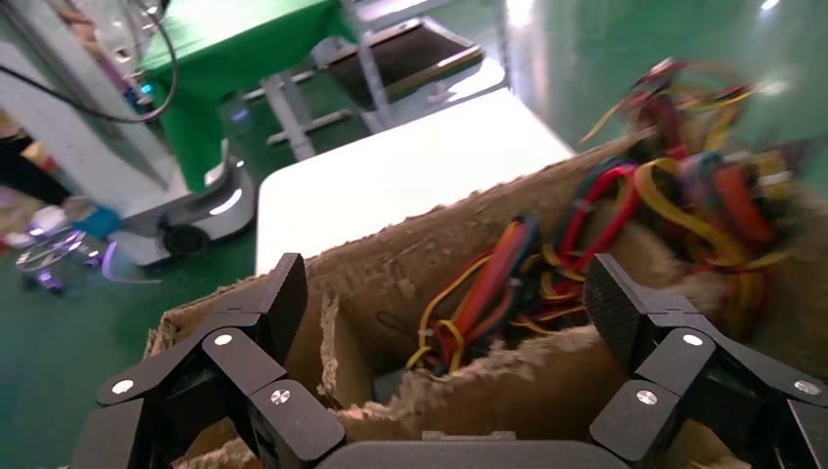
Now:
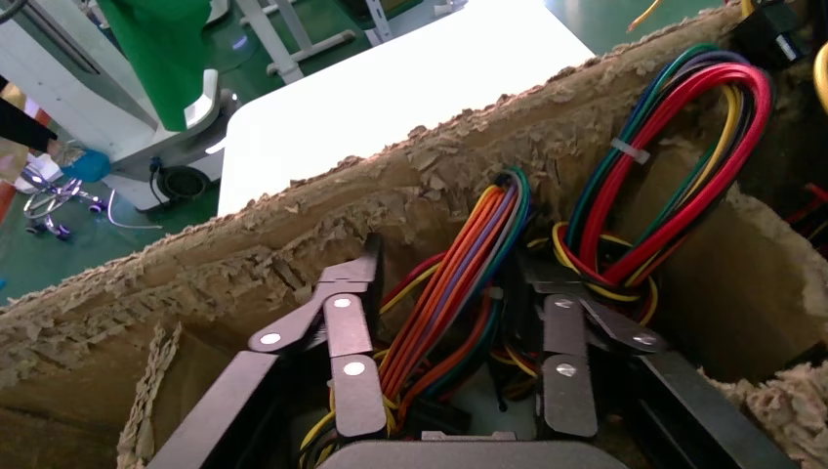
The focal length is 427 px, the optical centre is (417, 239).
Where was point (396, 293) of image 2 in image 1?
[458, 280]
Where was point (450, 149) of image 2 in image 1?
[492, 203]
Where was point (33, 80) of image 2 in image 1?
[63, 144]
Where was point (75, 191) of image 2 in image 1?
[74, 246]
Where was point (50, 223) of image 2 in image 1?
[45, 276]
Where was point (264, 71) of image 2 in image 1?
[264, 142]
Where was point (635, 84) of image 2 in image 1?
[581, 171]
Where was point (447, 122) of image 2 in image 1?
[489, 189]
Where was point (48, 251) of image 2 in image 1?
[36, 304]
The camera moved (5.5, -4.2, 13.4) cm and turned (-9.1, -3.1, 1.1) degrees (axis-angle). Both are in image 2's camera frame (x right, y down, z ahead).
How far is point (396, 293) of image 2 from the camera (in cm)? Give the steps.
Same point in image 1: (458, 280)
Lens distortion: small
Without the rotation = (458, 280) rotated by (9.1, 3.1, -1.1) degrees = (482, 211)
Shift in x = 482 - 396 = 86 px
Pixels from centre = 482 - 417 = 65 px
Depth = (focal length × move right - pixels from centre × move ahead) / shift = (427 × 5.5 - 65 × 13.4) / 86 = (2348.5 - 871) / 86 = 1477.5 / 86 = 17.2 cm
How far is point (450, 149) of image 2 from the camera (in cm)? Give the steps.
Same point in image 1: (492, 203)
Lens distortion: small
Without the rotation = (492, 203) rotated by (9.1, 3.1, -1.1) degrees = (517, 131)
Shift in x = 517 - 450 = 67 px
Pixels from centre = 517 - 417 = 100 px
Depth = (focal length × move right - pixels from centre × move ahead) / shift = (427 × 5.5 - 100 × 13.4) / 67 = (2348.5 - 1340) / 67 = 1008.5 / 67 = 15.1 cm
